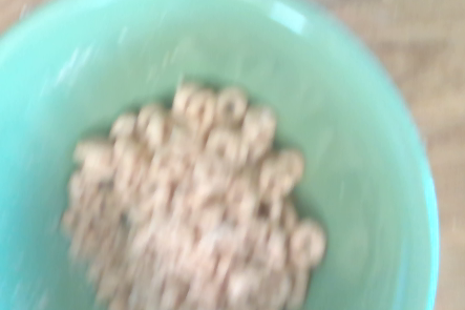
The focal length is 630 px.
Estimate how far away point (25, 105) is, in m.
0.216
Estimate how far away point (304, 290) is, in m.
0.227
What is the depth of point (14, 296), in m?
0.219
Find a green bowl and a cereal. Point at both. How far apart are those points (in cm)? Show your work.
Green bowl: at (8, 191), depth ~ 22.2 cm
Cereal: at (197, 212), depth ~ 22.3 cm
Offset across the image ~ 6.6 cm
Depth offset = 22.3 - 22.2 = 0.1 cm
Distance = sqrt(offset across the image**2 + depth offset**2) = sqrt(6.6**2 + 0.1**2) = 6.6 cm
